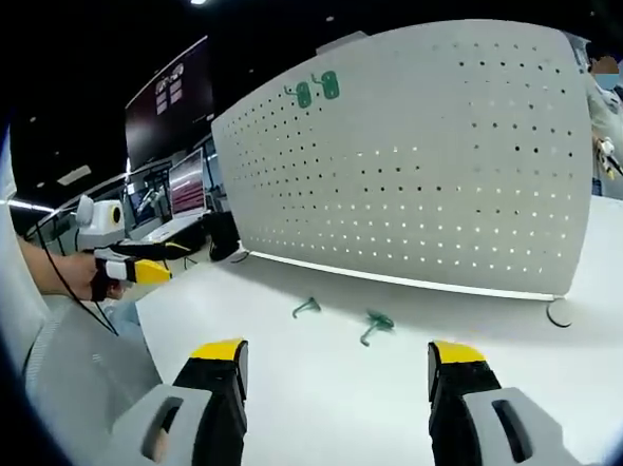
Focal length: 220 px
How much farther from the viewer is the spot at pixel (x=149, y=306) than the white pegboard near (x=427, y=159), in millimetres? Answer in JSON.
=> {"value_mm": 197}
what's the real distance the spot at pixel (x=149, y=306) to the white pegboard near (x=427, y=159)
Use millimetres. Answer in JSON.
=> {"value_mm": 644}
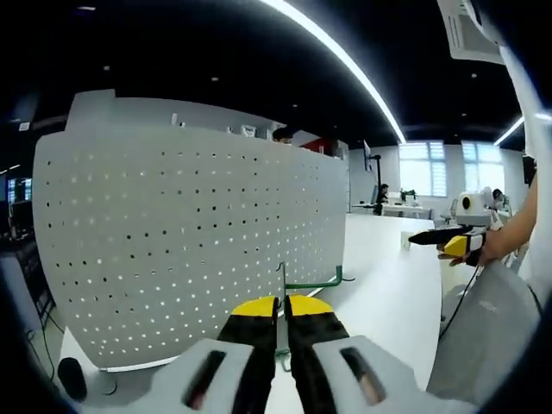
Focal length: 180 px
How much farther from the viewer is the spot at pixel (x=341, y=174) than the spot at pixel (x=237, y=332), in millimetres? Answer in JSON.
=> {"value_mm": 454}
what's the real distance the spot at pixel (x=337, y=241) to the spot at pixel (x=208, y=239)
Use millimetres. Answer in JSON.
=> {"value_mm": 397}
